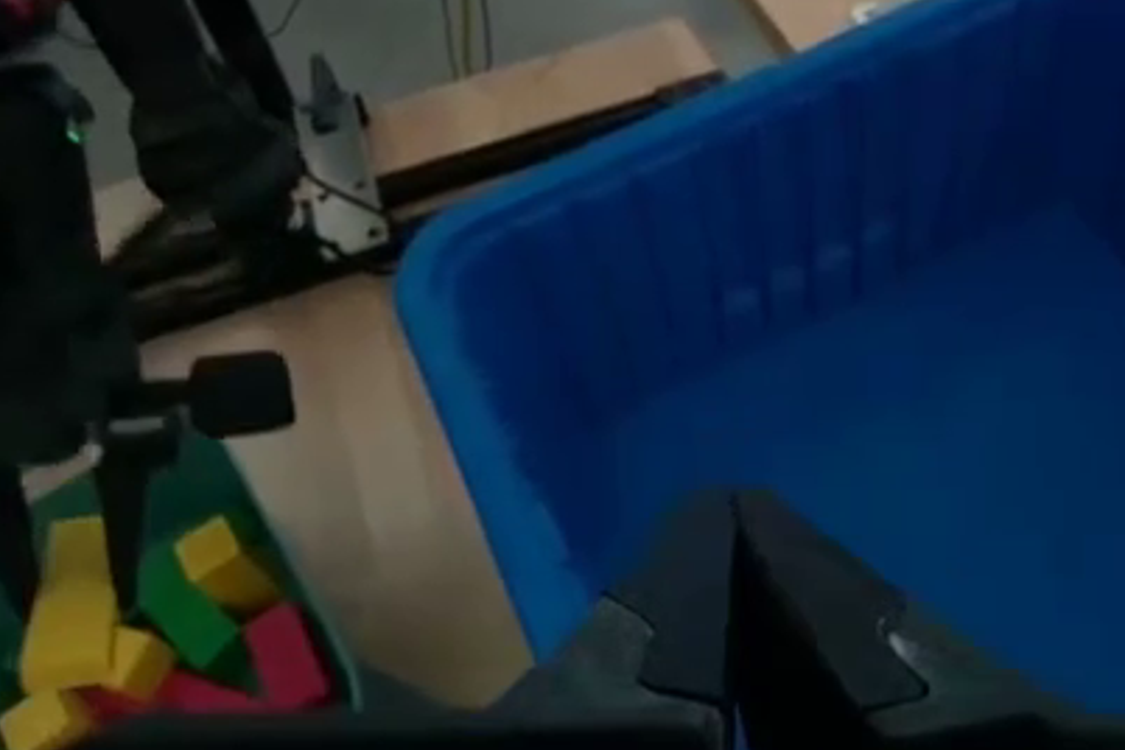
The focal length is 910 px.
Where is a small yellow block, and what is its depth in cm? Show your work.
Pixel: (219, 563)
Endpoints: (194, 531), (250, 608)
Size in pixels = √((250 − 194)² + (608 − 531)²) = 95 px
True size ≈ 5.3 cm
Distance = focal length × true size ÷ size in pixels = 910 × 5.3 ÷ 95 = 50.8 cm
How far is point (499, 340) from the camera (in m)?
0.45
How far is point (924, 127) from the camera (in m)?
0.50
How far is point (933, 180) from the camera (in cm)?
53.6
